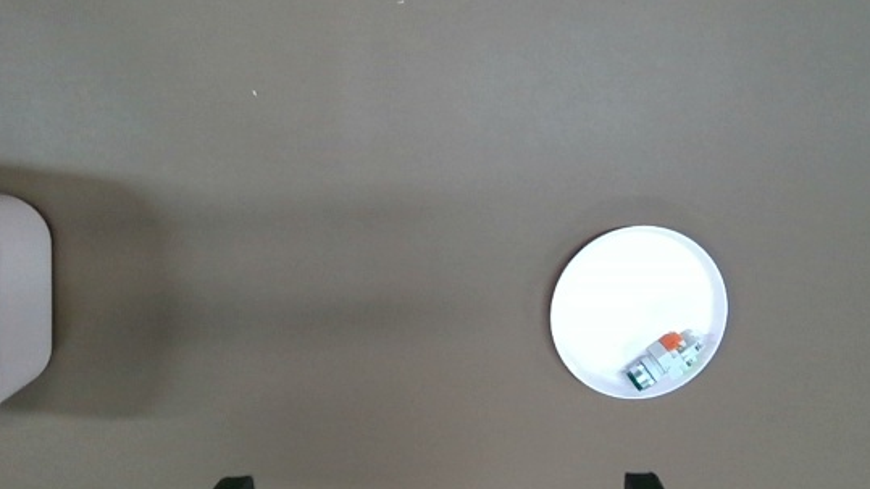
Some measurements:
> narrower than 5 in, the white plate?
Nope.
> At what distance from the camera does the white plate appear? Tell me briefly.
Somewhere near 25.8 in.
